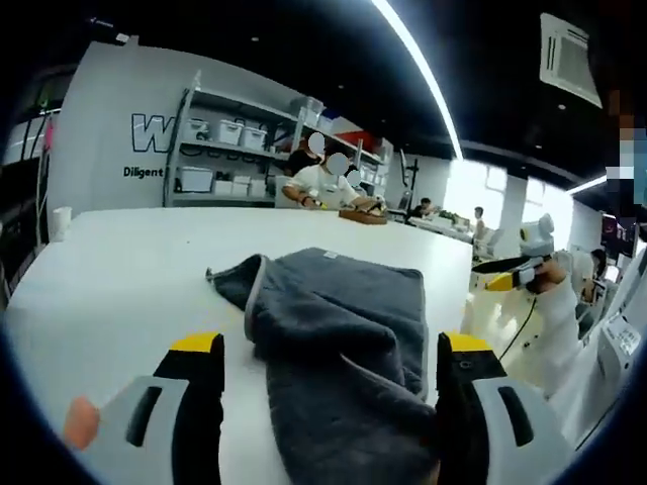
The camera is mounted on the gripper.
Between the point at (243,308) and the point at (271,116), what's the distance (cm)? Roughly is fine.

285 cm

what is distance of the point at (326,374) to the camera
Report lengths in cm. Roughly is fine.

18 cm

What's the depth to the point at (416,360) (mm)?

215 mm

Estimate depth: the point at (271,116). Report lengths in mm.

2428 mm

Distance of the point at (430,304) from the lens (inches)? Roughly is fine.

15 in

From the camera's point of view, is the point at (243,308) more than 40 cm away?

No

